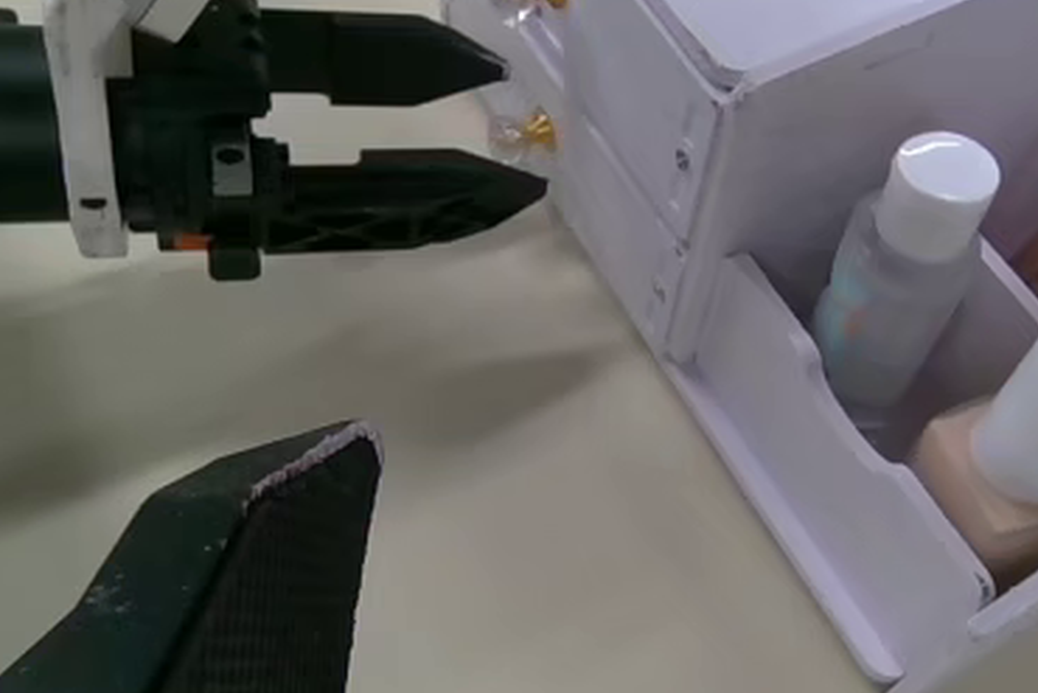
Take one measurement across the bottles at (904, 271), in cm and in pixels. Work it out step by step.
True size ≈ 3.1 cm
Endpoints: (842, 236), (959, 302)
Size in pixels = √((959 - 842)² + (302 - 236)²) = 134 px
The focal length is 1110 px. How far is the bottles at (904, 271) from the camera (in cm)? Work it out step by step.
Depth = focal length · true size / size in pixels = 1110 · 3.1 / 134 = 25.7 cm
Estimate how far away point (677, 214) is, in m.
0.272
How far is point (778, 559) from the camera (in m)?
0.309
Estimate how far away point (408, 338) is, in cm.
32.5
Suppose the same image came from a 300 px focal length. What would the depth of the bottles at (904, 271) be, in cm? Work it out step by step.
Depth = focal length · true size / size in pixels = 300 · 3.1 / 134 = 6.9 cm
